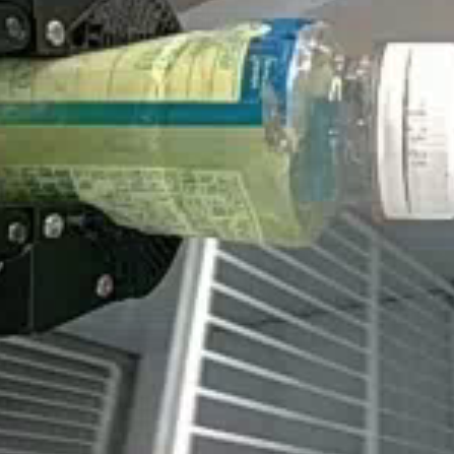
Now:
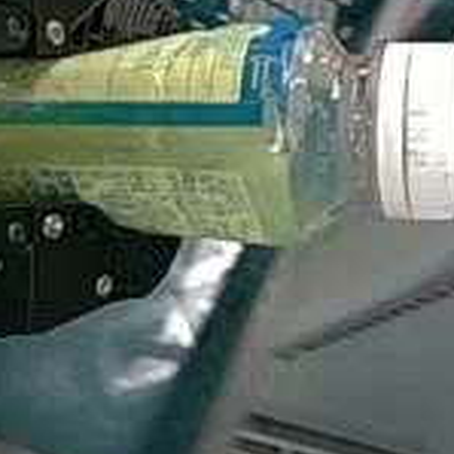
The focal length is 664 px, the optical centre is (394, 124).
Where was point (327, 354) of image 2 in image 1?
hidden
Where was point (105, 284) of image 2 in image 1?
on the gripper
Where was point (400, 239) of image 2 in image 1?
hidden
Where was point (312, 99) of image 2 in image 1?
moved
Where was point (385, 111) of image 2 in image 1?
moved
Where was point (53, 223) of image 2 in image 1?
on the gripper
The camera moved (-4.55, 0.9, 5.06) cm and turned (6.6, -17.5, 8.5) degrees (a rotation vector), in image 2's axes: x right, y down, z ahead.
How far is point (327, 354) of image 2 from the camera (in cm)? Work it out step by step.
Same point in image 1: hidden, so can't triangulate
Estimated depth ≈ 52.3 cm
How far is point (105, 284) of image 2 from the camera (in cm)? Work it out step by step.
Same point in image 1: it moves with the camera, so can't triangulate
Estimated depth ≈ 15.0 cm
